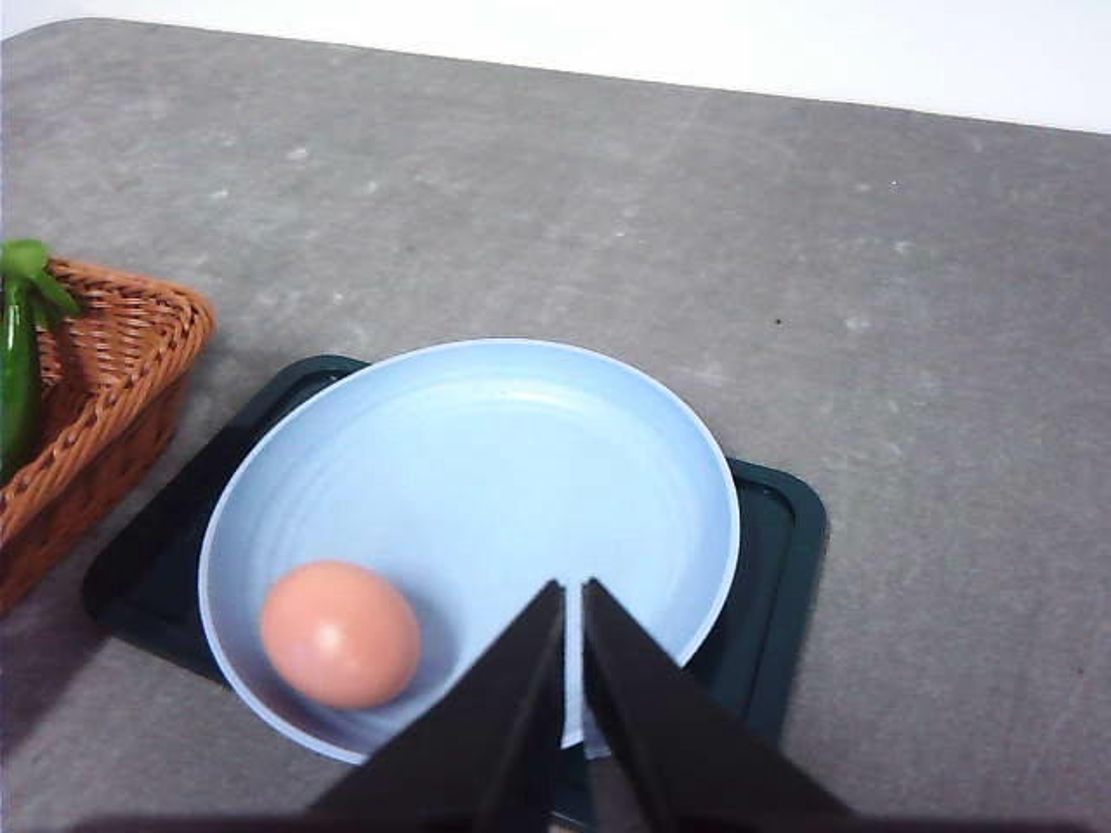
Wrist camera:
distance from camera to the egg?
A: 12.3 cm
B: 24.7 cm
Answer: B
Jaw opening for the egg?
A: 5.4 cm
B: 11.7 cm
C: 2.5 cm
Answer: A
